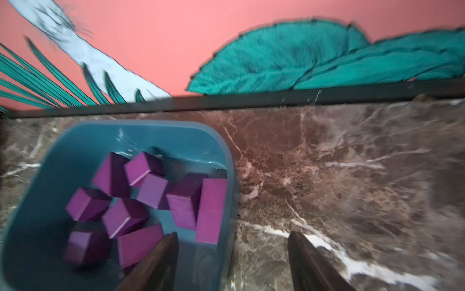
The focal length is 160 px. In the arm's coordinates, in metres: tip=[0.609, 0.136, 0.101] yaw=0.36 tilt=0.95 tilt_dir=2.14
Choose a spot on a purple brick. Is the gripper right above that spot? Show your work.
Purple brick: at (110, 180)
Going straight down, the gripper lands at: (253, 240)
Error right in the picture ≈ -0.171 m
Error up in the picture ≈ 0.059 m
Picture right, in the arm's axes = (cos(yaw), sin(yaw)) = (cos(0.36), sin(0.36)) = (0.936, 0.352)
Picture up, in the arm's axes = (-sin(yaw), cos(yaw)) = (-0.352, 0.936)
Move = error right · picture right + error up · picture up = -0.171 · (0.936, 0.352) + 0.059 · (-0.352, 0.936) = (-0.181, -0.005) m
New position = tip + move = (0.609, 0.136) + (-0.181, -0.005) = (0.428, 0.131) m
Distance to move = √((-0.181)² + (-0.005)²) = 0.181 m
Lined up (within 0.02 m)? 0.181 ≥ 0.02, so no
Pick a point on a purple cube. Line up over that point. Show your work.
Purple cube: at (126, 216)
Going straight down, the gripper lands at: (253, 240)
Error right in the picture ≈ -0.132 m
Error up in the picture ≈ 0.019 m
Picture right, in the arm's axes = (cos(yaw), sin(yaw)) = (cos(0.36), sin(0.36)) = (0.936, 0.352)
Picture up, in the arm's axes = (-sin(yaw), cos(yaw)) = (-0.352, 0.936)
Move = error right · picture right + error up · picture up = -0.132 · (0.936, 0.352) + 0.019 · (-0.352, 0.936) = (-0.130, -0.029) m
New position = tip + move = (0.609, 0.136) + (-0.130, -0.029) = (0.479, 0.107) m
Distance to move = √((-0.130)² + (-0.029)²) = 0.133 m
Lined up before the move (within 0.02 m)? 0.133 ≥ 0.02, so no
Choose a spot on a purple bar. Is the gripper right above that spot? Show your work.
Purple bar: at (146, 164)
Going straight down, the gripper lands at: (253, 240)
Error right in the picture ≈ -0.118 m
Error up in the picture ≈ 0.072 m
Picture right, in the arm's axes = (cos(yaw), sin(yaw)) = (cos(0.36), sin(0.36)) = (0.936, 0.352)
Picture up, in the arm's axes = (-sin(yaw), cos(yaw)) = (-0.352, 0.936)
Move = error right · picture right + error up · picture up = -0.118 · (0.936, 0.352) + 0.072 · (-0.352, 0.936) = (-0.136, 0.026) m
New position = tip + move = (0.609, 0.136) + (-0.136, 0.026) = (0.473, 0.162) m
Distance to move = √((-0.136)² + 0.026²) = 0.138 m
Lined up (within 0.02 m)? 0.138 ≥ 0.02, so no
